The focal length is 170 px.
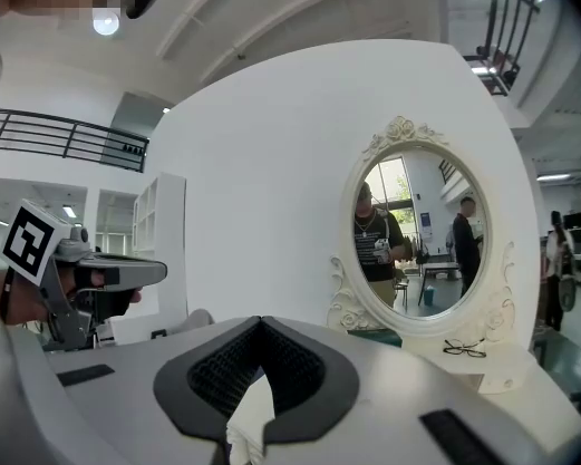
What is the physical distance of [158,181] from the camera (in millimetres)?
1002

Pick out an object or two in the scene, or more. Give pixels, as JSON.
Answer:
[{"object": "mirror", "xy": [418, 240]}]

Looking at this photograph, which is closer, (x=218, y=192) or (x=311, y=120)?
(x=311, y=120)

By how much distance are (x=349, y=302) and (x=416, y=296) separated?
22.6 cm

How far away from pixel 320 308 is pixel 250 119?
41.92 inches

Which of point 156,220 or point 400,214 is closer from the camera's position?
point 400,214

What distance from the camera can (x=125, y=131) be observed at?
1.936m

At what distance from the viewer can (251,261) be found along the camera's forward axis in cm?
80.9

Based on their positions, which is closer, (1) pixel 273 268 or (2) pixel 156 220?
(1) pixel 273 268

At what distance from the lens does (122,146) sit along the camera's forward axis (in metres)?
1.856

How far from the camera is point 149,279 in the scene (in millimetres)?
148

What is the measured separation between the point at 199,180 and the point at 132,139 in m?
2.653

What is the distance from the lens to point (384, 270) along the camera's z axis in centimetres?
54.5

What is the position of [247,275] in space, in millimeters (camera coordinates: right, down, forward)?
(-217, 222, 819)

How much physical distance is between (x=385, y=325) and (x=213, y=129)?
149.8 cm

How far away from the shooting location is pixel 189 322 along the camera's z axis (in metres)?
0.934

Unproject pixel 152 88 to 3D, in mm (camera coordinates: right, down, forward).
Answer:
(-2491, -2769, 1928)

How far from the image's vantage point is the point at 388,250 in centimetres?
54.6
